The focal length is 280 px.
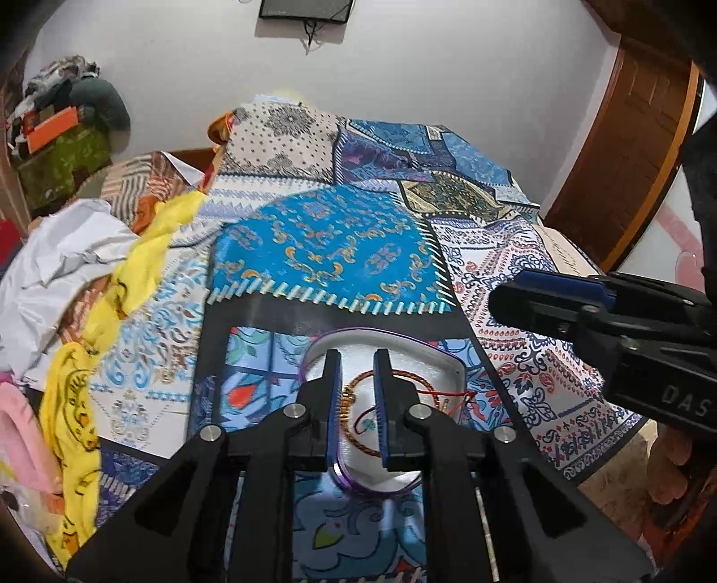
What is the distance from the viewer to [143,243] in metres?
0.274

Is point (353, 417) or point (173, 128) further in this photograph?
point (173, 128)

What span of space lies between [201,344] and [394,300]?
162mm

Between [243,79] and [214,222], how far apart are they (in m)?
1.136

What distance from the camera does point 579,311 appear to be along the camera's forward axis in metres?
0.079

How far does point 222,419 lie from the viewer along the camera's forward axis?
0.138m

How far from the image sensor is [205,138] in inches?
43.94

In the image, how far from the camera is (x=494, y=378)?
184 millimetres

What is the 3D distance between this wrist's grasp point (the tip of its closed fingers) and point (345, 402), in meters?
0.032

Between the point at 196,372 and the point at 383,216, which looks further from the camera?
the point at 383,216

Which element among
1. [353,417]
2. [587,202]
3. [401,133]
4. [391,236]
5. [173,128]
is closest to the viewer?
[353,417]

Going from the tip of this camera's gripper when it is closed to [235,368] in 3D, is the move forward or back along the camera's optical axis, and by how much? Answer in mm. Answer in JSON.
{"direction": "forward", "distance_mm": 27}

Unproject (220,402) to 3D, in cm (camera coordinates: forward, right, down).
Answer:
(14.3, -8.5, 6.9)

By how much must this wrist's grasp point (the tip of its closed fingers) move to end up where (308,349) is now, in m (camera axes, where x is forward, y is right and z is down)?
(0.022, -0.029, -0.001)

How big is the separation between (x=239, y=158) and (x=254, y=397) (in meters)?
0.460

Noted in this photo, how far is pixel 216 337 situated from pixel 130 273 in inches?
7.74

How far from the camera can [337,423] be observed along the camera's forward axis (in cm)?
8.1

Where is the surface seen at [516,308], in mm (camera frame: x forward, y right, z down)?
(103, 67, 8)

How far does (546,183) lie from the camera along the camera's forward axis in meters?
1.754

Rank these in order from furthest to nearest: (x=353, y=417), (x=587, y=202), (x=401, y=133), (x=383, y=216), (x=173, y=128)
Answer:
(x=587, y=202)
(x=173, y=128)
(x=401, y=133)
(x=383, y=216)
(x=353, y=417)

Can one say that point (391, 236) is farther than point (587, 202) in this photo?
No

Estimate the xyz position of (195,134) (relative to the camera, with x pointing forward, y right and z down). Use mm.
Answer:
(1081, -855, -803)

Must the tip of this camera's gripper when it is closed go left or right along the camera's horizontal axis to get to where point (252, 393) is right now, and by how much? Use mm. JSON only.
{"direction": "left", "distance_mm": 65}

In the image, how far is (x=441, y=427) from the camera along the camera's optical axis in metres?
0.071

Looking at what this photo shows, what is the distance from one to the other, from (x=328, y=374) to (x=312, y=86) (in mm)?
1422

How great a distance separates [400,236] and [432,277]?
6.1cm

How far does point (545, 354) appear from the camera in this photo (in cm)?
17.1
